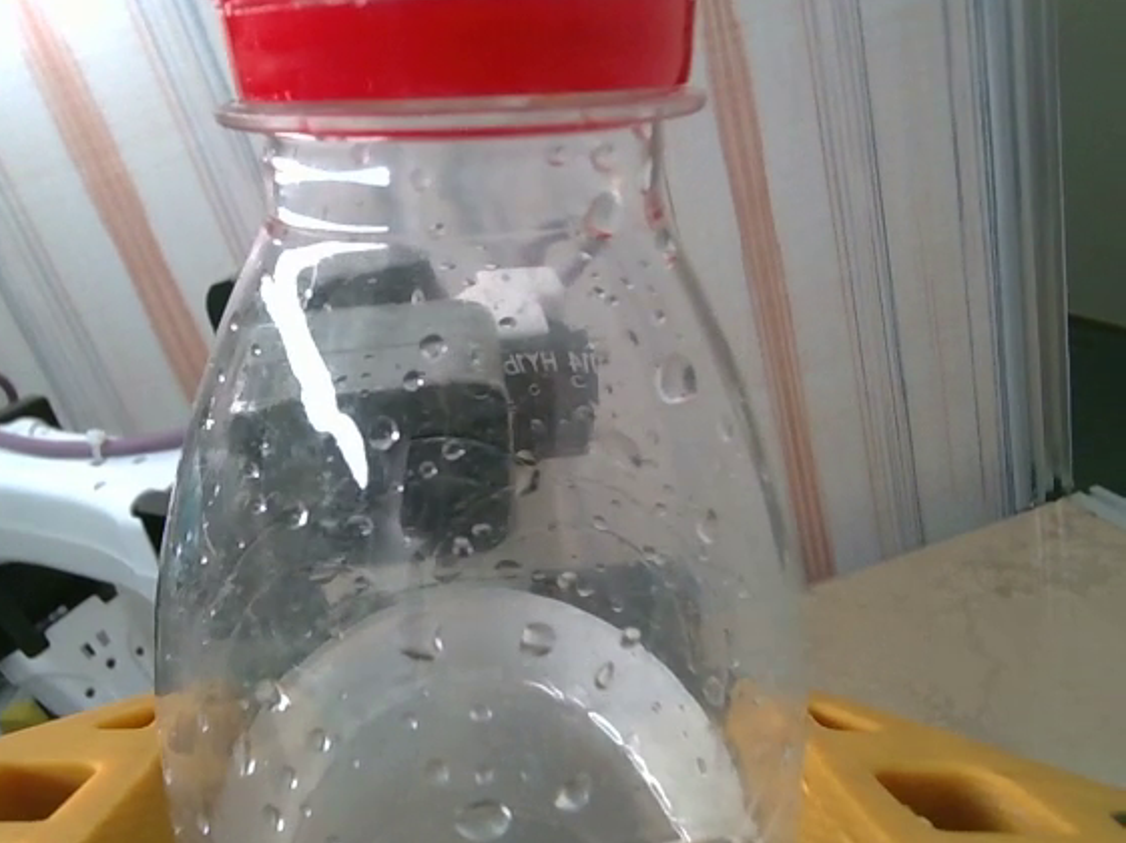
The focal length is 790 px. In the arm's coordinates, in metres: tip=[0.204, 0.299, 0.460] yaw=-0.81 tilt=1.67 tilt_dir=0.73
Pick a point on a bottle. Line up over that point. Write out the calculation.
Bottle: at (484, 558)
Spot straight below the gripper: (484, 717)
Gap right in the picture ≈ 0.010 m
Gap up in the picture ≈ -0.019 m, after correcting for the viewing angle (in raw pixels, the point is above the landing spot)
Picture right, in the arm's axes = (cos(yaw), sin(yaw)) = (cos(-0.81), sin(-0.81)) = (0.689, -0.724)
Picture up, in the arm's axes = (-sin(yaw), cos(yaw)) = (0.724, 0.689)
Move = gap right × picture right + gap up × picture up = 0.010 × (0.689, -0.724) + (-0.019) × (0.724, 0.689) = (-0.007, -0.020) m
Target = tip + move = (0.204, 0.299) + (-0.007, -0.020) = (0.197, 0.279) m
Distance to move = √((-0.007)² + (-0.020)²) = 0.021 m
Lined up to begin with (within 0.02 m)? 0.021 ≥ 0.02, so no
